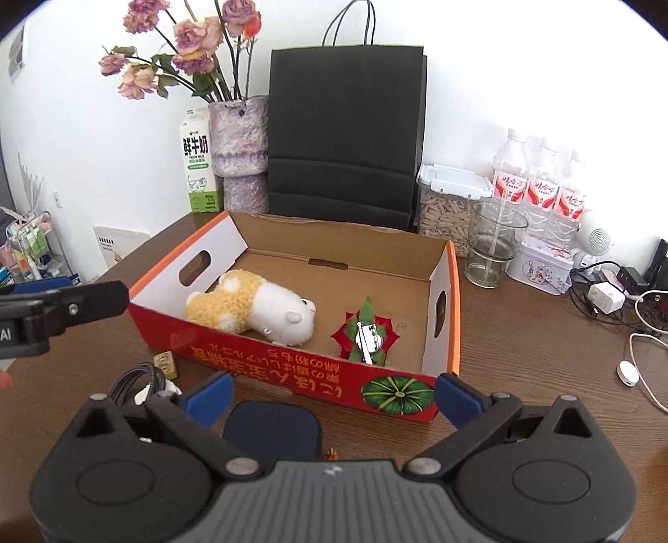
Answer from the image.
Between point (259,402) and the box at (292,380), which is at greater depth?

the box at (292,380)

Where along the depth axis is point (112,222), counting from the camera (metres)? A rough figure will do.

~0.92 metres

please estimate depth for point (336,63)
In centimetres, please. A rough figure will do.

~37 centimetres

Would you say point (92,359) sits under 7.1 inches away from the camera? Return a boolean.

false

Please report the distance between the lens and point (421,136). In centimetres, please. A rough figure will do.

~42 centimetres

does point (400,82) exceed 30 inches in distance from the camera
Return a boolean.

false

